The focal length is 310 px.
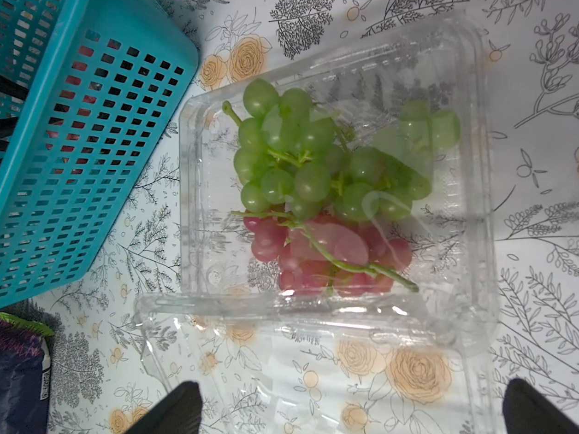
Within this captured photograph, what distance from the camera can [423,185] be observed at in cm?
16.5

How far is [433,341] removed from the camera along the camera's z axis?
6.83 inches

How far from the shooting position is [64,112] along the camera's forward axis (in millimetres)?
251

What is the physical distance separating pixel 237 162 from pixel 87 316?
0.324 meters

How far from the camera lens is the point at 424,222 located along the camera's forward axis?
0.586ft

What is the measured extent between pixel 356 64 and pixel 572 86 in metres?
0.128

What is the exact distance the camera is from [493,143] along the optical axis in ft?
0.515

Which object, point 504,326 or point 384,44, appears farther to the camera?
point 384,44

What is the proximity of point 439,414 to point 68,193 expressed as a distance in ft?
1.080

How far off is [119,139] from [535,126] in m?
0.312

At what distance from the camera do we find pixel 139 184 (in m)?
0.352

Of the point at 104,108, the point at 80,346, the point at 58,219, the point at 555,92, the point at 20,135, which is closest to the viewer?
the point at 555,92

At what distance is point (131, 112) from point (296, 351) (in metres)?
0.225

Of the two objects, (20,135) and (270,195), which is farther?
(20,135)

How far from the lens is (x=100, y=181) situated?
0.317 meters

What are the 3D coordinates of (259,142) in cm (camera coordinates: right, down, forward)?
(-1.4, -3.7, 17.1)

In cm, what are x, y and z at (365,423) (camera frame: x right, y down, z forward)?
(5.1, 12.8, 19.8)

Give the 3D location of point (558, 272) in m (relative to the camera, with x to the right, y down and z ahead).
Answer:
(0.139, 0.027, 0.136)

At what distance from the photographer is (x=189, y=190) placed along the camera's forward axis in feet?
1.003

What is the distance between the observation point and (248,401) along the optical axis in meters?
0.258

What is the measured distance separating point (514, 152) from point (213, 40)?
0.857ft

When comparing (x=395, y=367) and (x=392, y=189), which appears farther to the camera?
(x=395, y=367)

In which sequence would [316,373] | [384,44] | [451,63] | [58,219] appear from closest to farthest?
1. [451,63]
2. [384,44]
3. [316,373]
4. [58,219]
